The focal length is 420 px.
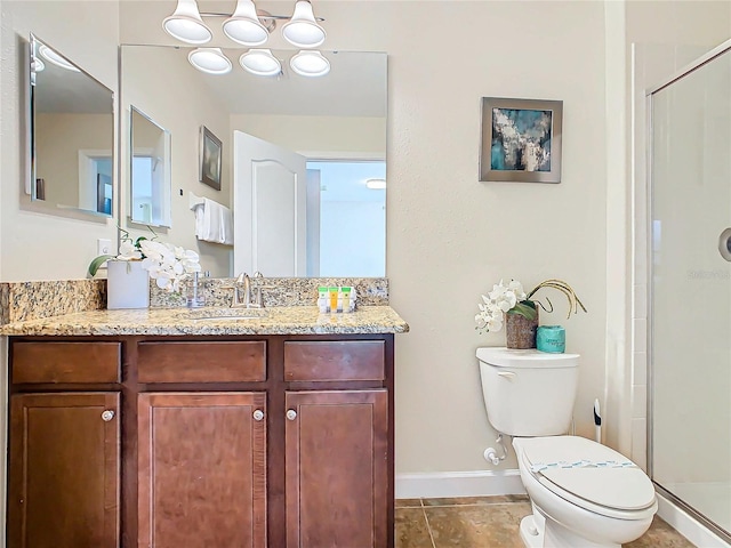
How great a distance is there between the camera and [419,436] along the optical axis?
1.90 m

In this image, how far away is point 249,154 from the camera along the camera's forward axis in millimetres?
1865

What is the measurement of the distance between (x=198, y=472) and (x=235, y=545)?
0.26 m

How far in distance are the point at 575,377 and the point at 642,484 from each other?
48cm

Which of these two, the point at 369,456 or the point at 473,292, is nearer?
the point at 369,456

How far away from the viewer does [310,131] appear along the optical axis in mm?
1880

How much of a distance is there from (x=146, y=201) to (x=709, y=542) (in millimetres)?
2597

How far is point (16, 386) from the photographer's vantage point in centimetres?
126

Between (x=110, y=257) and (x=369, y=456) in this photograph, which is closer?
(x=369, y=456)

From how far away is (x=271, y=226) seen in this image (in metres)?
1.88

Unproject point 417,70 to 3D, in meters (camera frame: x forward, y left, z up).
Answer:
(1.87, -0.23, 0.92)

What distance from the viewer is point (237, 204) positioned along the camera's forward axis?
1.87m

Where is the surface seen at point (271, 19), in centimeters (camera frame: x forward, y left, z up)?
(181, 41, 111)

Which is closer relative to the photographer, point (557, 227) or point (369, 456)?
point (369, 456)

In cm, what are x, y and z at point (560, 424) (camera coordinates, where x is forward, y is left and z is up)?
(170, -80, -62)

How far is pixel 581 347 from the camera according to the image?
1930 mm

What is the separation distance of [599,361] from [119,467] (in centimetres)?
197

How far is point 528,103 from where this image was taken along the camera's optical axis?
1880mm

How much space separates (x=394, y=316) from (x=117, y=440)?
967 mm

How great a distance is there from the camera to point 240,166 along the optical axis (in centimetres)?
187

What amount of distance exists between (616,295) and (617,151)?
641mm
